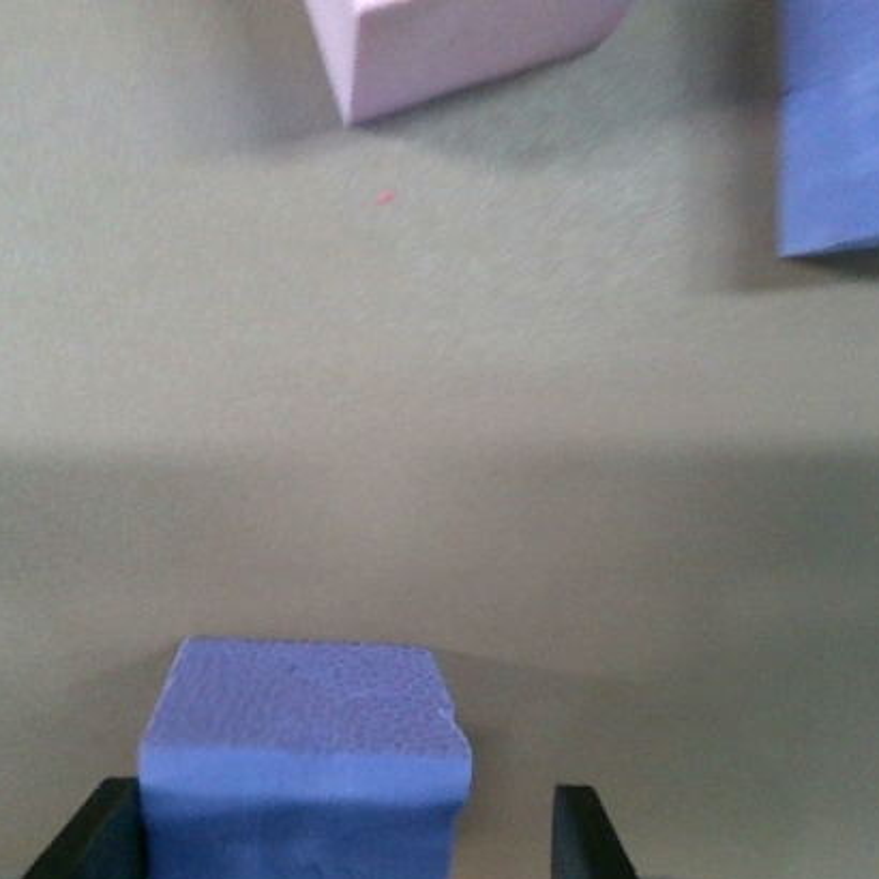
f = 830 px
Input: Does the distance from the fingertips to the purple block at (305, 766), in a straight line, come to more than 7 centimetres? Answer yes or no.
Output: No.
Input: As seen in the frame, should the pink block at (397, 54) be carried up or down to reach the purple block at (305, 766)?
Output: down
